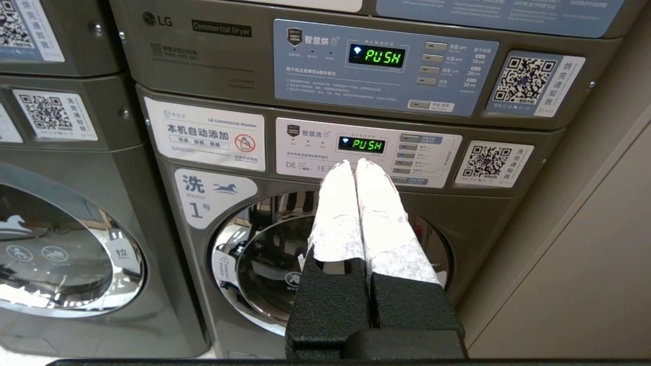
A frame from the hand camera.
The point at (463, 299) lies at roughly 85.9 cm from the camera.
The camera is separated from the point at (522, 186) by 56.9 cm.
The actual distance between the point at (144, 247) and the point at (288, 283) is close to 33.6 cm.
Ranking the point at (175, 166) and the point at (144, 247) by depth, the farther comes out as the point at (144, 247).
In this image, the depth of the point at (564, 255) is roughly 64.8 cm.
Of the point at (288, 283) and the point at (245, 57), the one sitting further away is the point at (288, 283).
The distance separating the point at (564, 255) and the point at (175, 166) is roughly 75.2 cm.
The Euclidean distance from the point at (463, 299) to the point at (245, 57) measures 78.2 cm.
